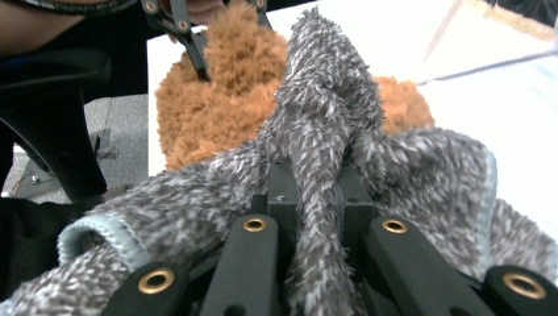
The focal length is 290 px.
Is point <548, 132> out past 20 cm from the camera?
yes

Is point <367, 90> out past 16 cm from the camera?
no

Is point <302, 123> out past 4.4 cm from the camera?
yes

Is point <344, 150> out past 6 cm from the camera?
yes

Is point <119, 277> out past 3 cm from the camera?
yes

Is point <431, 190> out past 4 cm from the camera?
yes

